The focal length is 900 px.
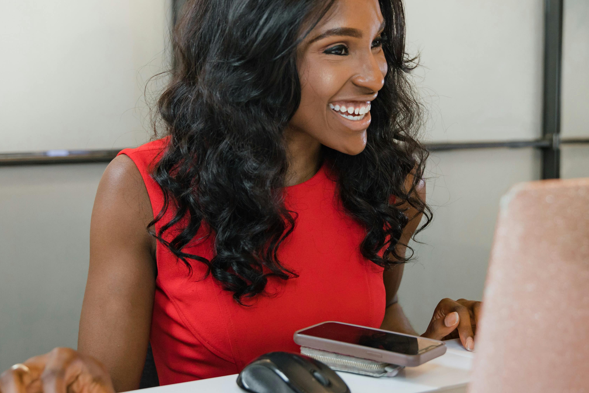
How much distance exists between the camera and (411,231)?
6.00 feet

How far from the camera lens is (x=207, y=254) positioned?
1.50 metres

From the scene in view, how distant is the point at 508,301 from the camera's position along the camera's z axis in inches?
27.2

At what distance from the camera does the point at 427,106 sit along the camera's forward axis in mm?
2801

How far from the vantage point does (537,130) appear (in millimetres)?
3031

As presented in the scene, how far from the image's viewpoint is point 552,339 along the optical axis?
28.5 inches

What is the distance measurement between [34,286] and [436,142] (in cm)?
129

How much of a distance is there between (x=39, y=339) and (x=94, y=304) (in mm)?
925

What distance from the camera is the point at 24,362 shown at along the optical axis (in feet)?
3.42

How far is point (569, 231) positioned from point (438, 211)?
218cm

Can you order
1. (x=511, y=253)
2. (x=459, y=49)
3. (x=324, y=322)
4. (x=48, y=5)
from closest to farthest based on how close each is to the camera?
(x=511, y=253)
(x=324, y=322)
(x=48, y=5)
(x=459, y=49)

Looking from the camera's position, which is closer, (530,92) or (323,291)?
(323,291)

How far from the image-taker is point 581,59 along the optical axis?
3054 millimetres

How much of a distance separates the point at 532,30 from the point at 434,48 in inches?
16.4

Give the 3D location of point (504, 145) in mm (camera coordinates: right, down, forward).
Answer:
(701, -170, 2960)

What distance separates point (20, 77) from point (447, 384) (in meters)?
1.48

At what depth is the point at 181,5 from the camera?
235cm

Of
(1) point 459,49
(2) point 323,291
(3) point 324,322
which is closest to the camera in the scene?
(3) point 324,322

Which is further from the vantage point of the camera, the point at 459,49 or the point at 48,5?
the point at 459,49

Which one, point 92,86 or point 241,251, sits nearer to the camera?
point 241,251

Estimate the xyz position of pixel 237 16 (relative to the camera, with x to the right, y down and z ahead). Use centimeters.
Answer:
(-10, -31, 153)

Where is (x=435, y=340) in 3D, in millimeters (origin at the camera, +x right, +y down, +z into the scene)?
(194, 197, 1227)

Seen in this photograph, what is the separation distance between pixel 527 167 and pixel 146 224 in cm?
188
